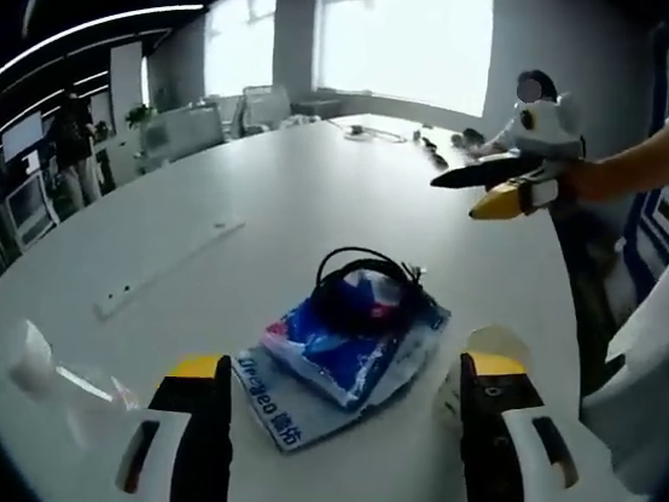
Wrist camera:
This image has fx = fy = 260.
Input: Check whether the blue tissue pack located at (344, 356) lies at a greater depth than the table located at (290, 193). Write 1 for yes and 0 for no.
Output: 0
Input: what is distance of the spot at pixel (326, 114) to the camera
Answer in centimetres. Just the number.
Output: 208.4
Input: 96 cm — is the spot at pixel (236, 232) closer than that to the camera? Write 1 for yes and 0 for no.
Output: 1
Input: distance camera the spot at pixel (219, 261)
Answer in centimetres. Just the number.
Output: 34.5
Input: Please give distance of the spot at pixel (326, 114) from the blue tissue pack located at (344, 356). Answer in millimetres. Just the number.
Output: 2296
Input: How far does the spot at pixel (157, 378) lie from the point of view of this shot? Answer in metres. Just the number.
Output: 0.194
